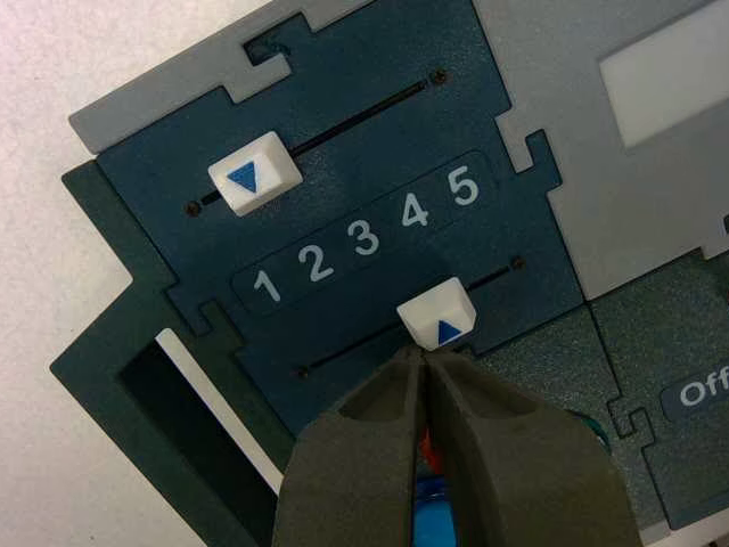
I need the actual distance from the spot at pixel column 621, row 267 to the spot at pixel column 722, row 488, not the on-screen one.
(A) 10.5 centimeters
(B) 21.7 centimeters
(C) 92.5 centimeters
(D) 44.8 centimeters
A

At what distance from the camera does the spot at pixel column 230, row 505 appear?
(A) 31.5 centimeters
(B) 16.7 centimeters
B

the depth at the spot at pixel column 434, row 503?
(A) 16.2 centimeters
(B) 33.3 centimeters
A

